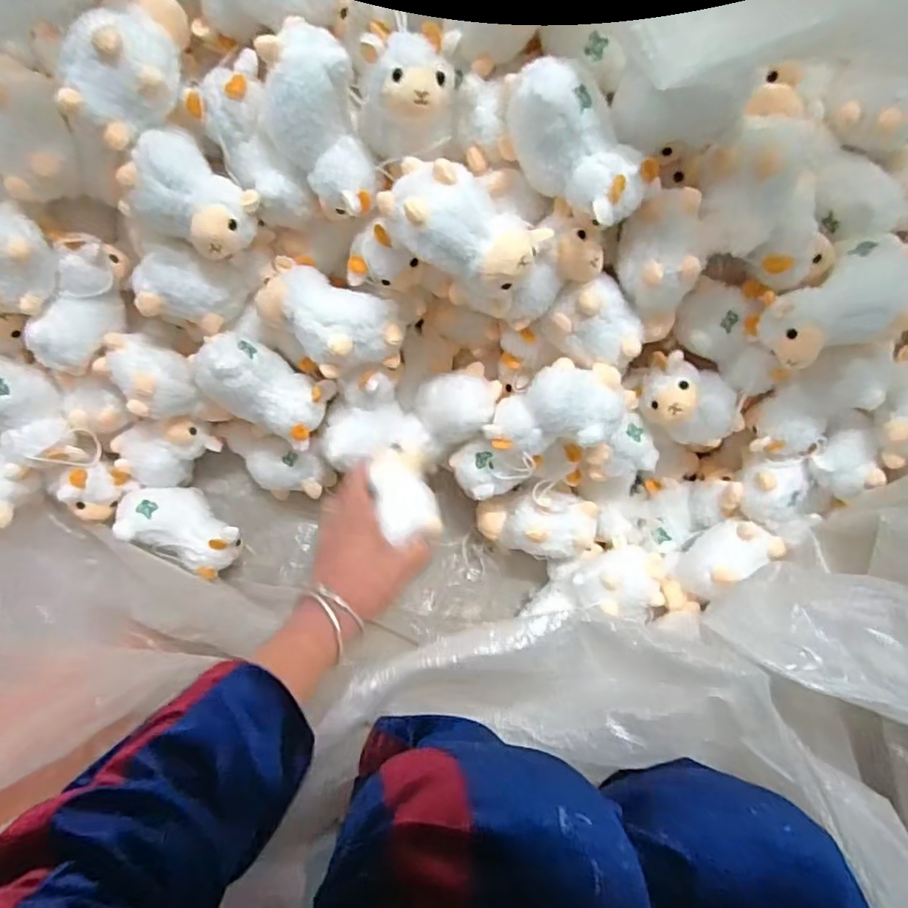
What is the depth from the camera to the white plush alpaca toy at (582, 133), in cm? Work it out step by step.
Edges: (519, 71), (625, 218)
True span across the line of sight ~ 12.8 cm
Span in pixels = sqrt((625 - 519)**2 + (218 - 71)**2) = 181 px
Focal length ~ 580 px
Distance from the camera = focal length * true span / span in pixels = 580 * 12.8 / 181 = 41.0 cm
